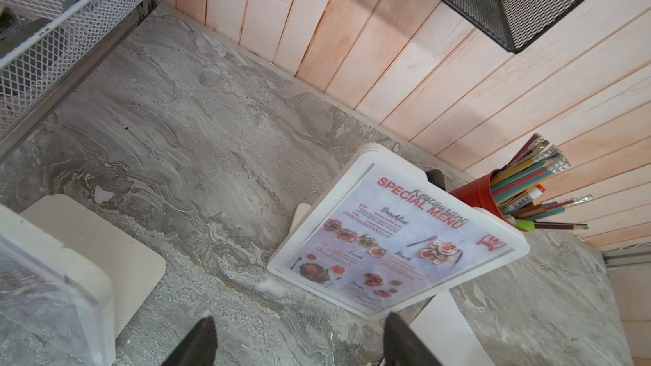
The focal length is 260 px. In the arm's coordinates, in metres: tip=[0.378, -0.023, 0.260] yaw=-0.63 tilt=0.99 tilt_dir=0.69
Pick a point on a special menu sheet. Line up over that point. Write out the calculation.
Special menu sheet: pixel (393, 244)
Spot straight below the gripper: (222, 322)
Error right in the image ≈ 0.134 m
Error up in the image ≈ 0.063 m
Image right, in the arm's axes = (cos(yaw), sin(yaw)) = (cos(-0.63), sin(-0.63)) = (0.808, -0.589)
Image up, in the arm's axes = (-sin(yaw), cos(yaw)) = (0.589, 0.808)
Move = error right × image right + error up × image up = 0.134 × (0.808, -0.589) + 0.063 × (0.589, 0.808) = (0.145, -0.028) m
New position = tip + move = (0.378, -0.023) + (0.145, -0.028) = (0.523, -0.051) m
Length of the move = √(0.145² + (-0.028)²) = 0.148 m
Lined up already (within 0.02 m)? 0.148 ≥ 0.02, so no
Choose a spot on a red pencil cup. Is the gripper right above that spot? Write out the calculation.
Red pencil cup: pixel (476, 195)
Spot straight below the gripper: (222, 322)
Error right in the image ≈ 0.342 m
Error up in the image ≈ 0.160 m
Image right, in the arm's axes = (cos(yaw), sin(yaw)) = (cos(-0.63), sin(-0.63)) = (0.808, -0.589)
Image up, in the arm's axes = (-sin(yaw), cos(yaw)) = (0.589, 0.808)
Move = error right × image right + error up × image up = 0.342 × (0.808, -0.589) + 0.160 × (0.589, 0.808) = (0.371, -0.072) m
New position = tip + move = (0.378, -0.023) + (0.371, -0.072) = (0.749, -0.095) m
Length of the move = √(0.371² + (-0.072)²) = 0.378 m
Lined up (within 0.02 m)? 0.378 ≥ 0.02, so no
